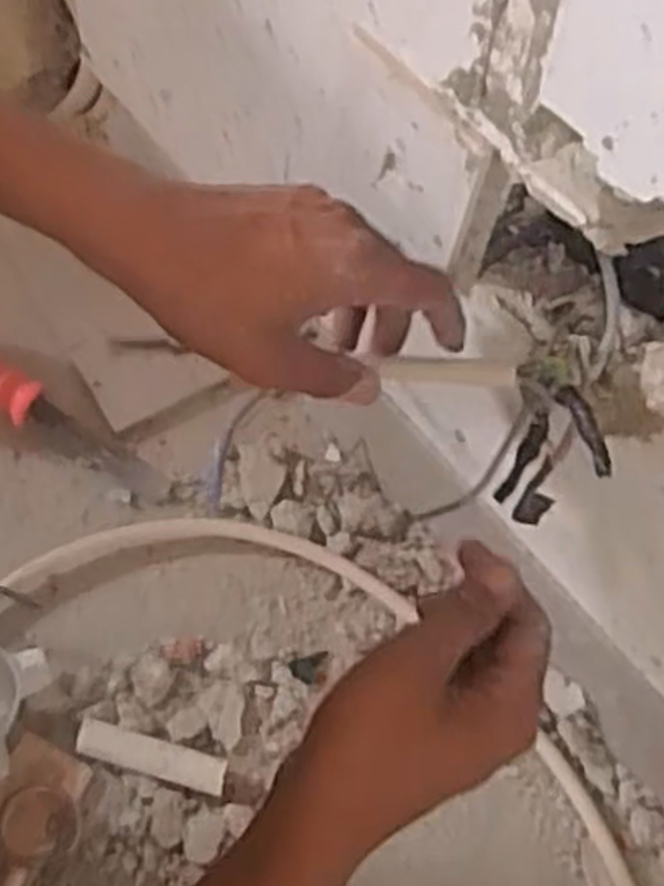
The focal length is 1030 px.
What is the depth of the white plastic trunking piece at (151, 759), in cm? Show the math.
Edge pixels: (76, 734), (225, 782)
Actual size ≈ 9.2 cm
Size in pixels = √((225 - 76)² + (782 - 734)²) = 157 px
Distance from the camera = focal length × actual size / size in pixels = 1030 × 9.2 / 157 = 60.4 cm
